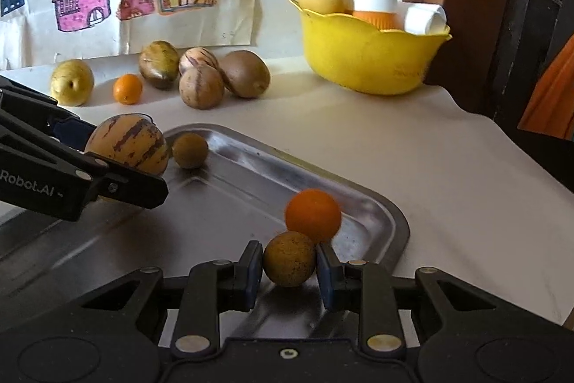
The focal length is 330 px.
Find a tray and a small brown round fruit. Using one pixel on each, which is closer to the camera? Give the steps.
Tray: at (381, 214), depth ≈ 20.2 cm
Small brown round fruit: at (288, 259), depth ≈ 13.0 cm
Compare the depths: 13.0 < 20.2
Closer: small brown round fruit
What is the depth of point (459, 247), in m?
0.200
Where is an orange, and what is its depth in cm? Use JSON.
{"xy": [313, 212], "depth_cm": 17.8}
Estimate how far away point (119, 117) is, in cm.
16.8
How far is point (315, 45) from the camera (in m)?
0.376
